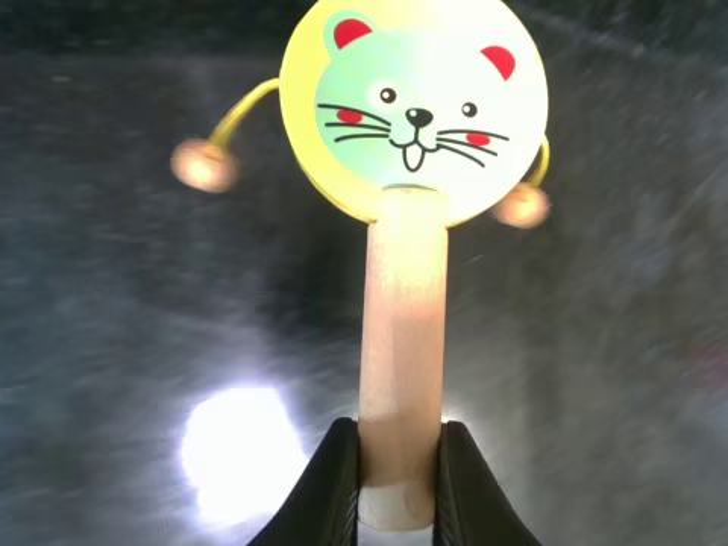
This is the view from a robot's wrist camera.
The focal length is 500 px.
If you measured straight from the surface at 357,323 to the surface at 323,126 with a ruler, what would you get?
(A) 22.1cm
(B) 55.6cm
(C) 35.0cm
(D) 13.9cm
D

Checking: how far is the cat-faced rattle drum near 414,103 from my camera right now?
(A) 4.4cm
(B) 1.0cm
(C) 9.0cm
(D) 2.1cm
C

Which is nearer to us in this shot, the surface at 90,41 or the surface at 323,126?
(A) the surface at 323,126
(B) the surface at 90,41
A

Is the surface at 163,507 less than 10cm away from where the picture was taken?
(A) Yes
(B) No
B

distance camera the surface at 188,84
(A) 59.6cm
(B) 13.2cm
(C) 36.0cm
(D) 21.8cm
D

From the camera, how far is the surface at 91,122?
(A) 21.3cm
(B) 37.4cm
A

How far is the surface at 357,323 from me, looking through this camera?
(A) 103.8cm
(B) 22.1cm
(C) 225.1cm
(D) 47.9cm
B

